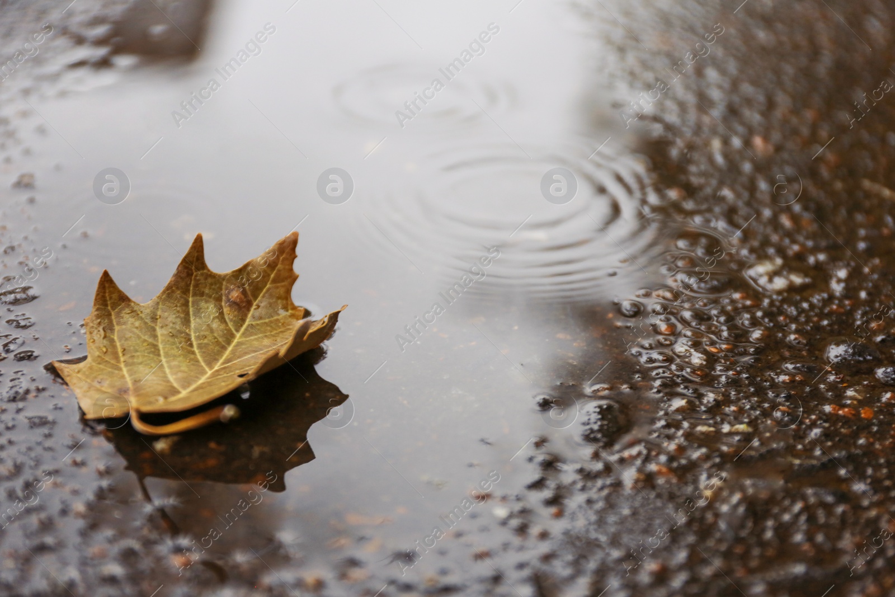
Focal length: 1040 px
The distance between the camera and the dried autumn leaf at pixel (192, 339) comes out to 14.5 inches.
